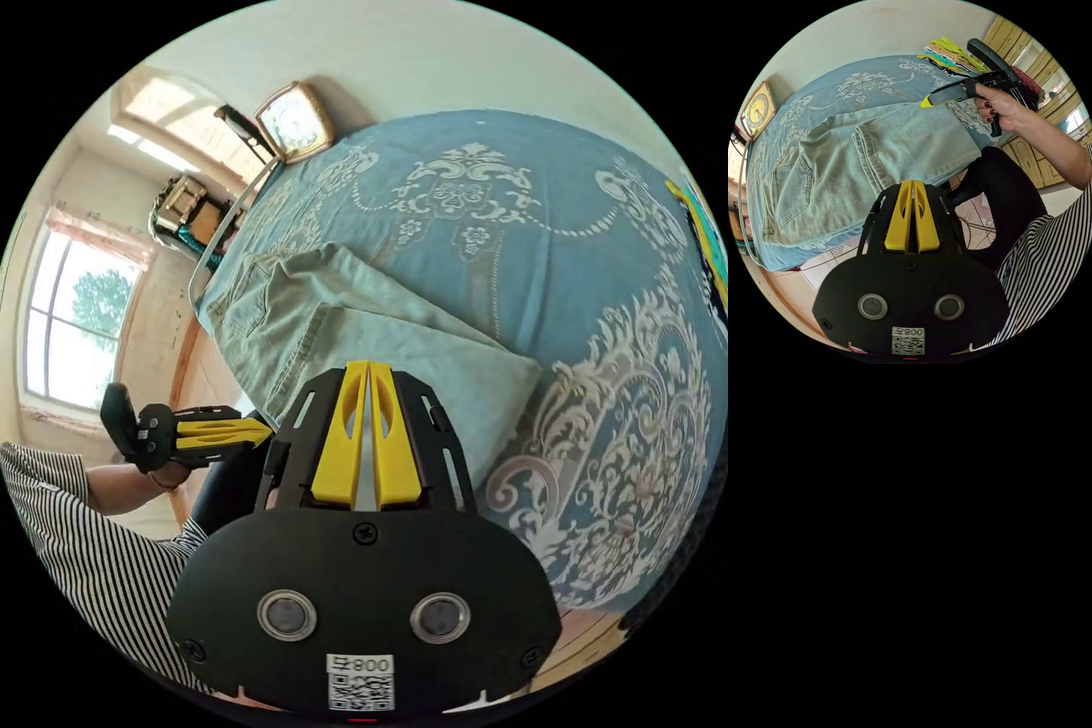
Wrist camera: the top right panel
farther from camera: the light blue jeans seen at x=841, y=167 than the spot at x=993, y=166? No
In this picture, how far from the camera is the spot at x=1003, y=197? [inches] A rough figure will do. 14 in
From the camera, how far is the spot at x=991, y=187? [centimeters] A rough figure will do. 43 cm
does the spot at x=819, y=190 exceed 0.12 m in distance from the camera Yes
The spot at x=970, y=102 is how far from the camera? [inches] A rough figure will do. 21 in
